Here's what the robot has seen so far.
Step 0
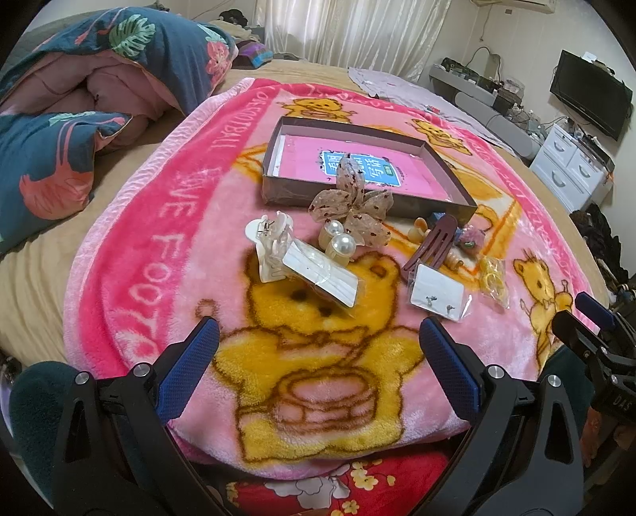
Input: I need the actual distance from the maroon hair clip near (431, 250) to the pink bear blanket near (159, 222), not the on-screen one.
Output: 317 mm.
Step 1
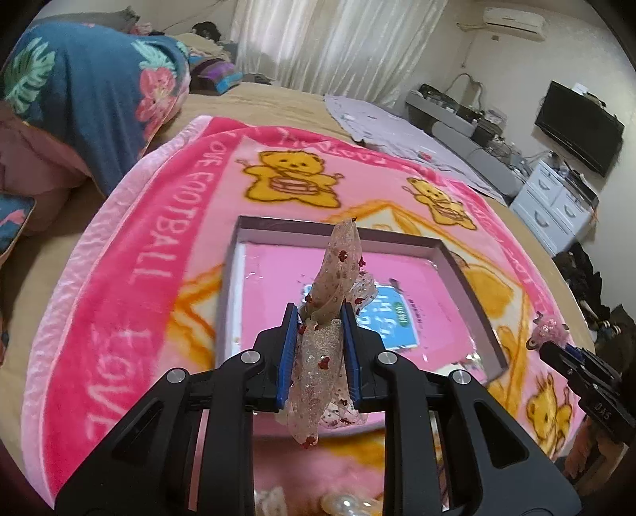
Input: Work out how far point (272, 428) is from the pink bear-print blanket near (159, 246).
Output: 233 mm.
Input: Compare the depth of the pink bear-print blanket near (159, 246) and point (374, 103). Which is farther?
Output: Point (374, 103).
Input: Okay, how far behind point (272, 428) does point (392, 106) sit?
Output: 2288 mm.
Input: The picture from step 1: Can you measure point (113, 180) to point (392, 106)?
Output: 2991 mm.
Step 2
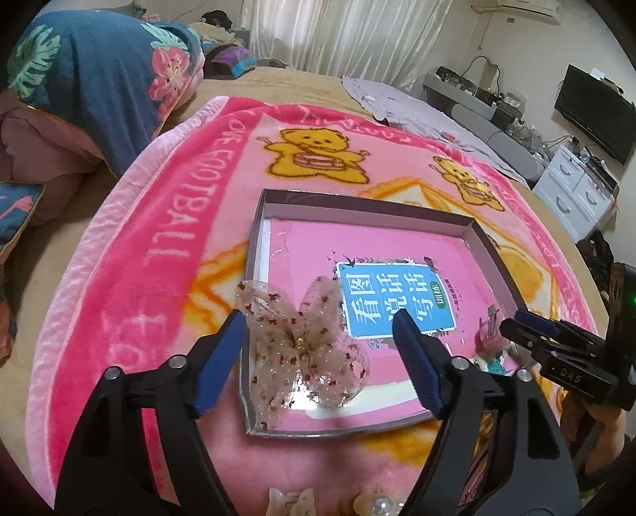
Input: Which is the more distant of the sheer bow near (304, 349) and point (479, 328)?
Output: Point (479, 328).
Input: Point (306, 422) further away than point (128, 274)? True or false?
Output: False.
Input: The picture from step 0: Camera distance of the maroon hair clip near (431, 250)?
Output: 254 mm.
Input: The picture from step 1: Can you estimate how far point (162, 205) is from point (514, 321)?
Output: 608 mm.
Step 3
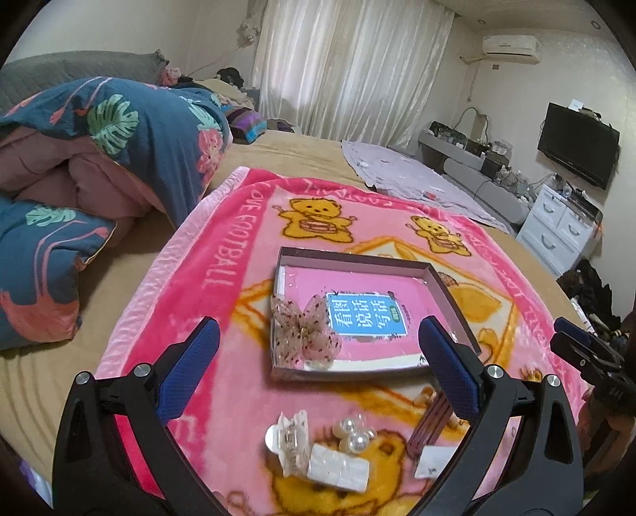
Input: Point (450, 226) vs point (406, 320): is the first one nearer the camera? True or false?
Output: False.
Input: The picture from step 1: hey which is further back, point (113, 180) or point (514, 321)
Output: Point (514, 321).
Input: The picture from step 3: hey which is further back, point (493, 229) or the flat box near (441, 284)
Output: Point (493, 229).
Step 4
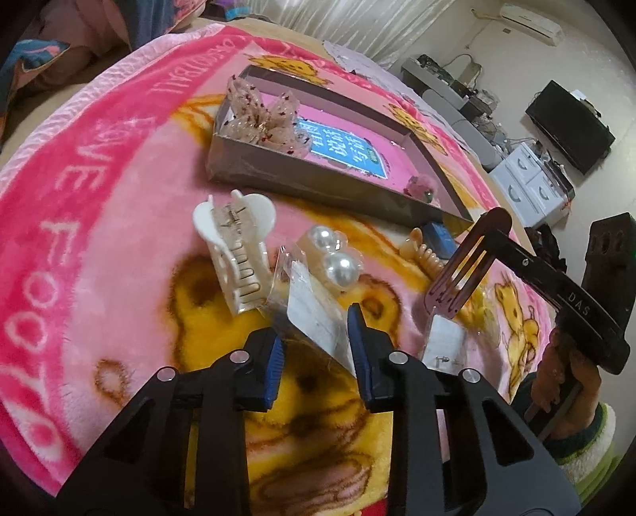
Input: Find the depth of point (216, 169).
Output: 162 mm.
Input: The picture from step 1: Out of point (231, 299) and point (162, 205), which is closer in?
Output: Point (231, 299).
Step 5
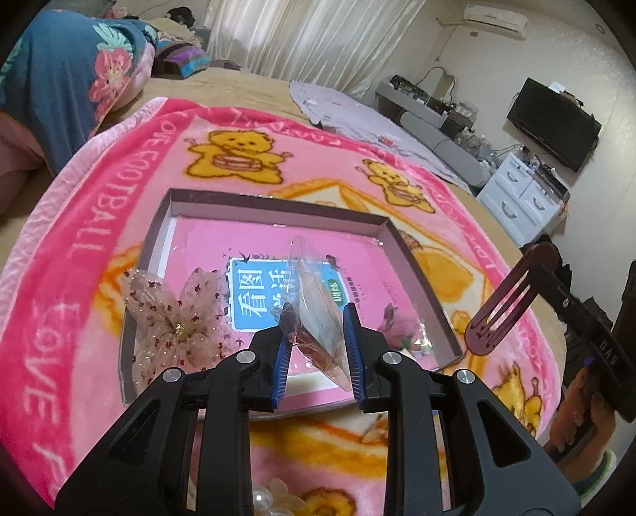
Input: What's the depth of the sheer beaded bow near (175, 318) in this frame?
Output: 150 mm.
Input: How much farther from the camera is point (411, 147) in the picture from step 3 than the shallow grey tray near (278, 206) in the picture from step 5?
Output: 2484 mm.
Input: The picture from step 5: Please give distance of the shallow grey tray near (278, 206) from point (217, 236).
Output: 84 mm.
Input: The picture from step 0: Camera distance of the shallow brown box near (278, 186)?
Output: 271 mm.
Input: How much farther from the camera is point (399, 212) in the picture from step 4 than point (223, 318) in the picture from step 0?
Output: 41 mm.
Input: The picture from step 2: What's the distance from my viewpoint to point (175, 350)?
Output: 158 mm.
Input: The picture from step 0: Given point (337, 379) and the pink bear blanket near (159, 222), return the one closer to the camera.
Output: Point (337, 379).
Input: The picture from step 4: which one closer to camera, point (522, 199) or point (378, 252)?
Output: Point (378, 252).
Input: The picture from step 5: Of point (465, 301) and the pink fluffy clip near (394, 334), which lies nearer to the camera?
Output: The pink fluffy clip near (394, 334).
